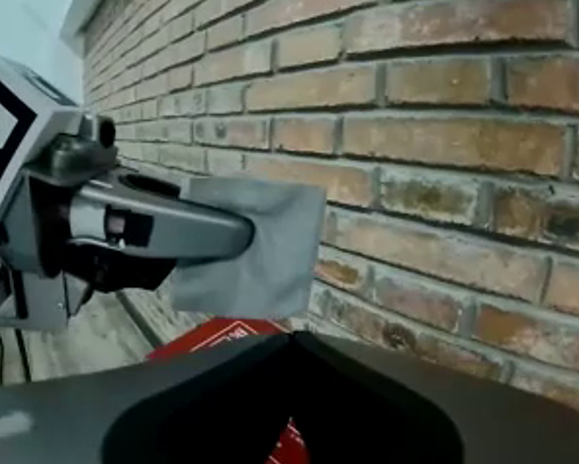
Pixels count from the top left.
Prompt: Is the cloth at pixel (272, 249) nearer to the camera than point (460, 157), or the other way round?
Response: cloth at pixel (272, 249)

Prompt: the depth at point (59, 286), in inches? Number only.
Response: 5.9

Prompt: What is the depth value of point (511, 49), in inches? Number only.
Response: 7.5

